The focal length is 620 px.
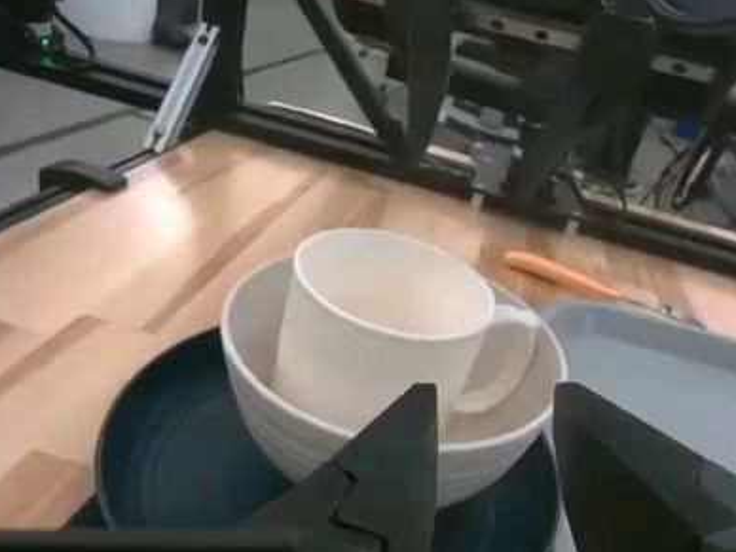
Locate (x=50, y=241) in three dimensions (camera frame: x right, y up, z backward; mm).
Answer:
(-212, 22, -442)

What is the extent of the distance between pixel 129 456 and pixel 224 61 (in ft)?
1.712

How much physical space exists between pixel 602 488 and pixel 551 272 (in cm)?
47.8

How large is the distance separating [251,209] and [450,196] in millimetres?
231

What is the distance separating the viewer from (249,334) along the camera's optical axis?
0.270 m

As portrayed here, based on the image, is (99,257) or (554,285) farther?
(554,285)

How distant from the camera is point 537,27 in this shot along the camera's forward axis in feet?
0.864

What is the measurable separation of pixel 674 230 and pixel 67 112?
3185mm

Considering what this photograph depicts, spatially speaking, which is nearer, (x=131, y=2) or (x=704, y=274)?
(x=704, y=274)

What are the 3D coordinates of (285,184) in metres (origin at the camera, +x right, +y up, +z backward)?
(-0.077, 0.087, -0.612)

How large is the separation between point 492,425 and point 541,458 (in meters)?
0.039

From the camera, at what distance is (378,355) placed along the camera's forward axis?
0.222 metres

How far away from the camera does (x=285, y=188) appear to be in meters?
0.607

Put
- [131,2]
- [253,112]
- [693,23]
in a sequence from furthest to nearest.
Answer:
[131,2]
[253,112]
[693,23]

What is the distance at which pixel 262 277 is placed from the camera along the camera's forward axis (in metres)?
0.289

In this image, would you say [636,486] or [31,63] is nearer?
[636,486]

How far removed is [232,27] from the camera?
0.672 metres

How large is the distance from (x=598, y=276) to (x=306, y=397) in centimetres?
42.1

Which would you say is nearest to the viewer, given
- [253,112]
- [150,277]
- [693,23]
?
[693,23]

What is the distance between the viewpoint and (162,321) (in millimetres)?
385

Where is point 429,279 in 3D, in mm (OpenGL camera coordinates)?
(29, -2, -280)

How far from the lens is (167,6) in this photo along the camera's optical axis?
3920 mm

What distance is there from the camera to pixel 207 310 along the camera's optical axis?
0.405 m
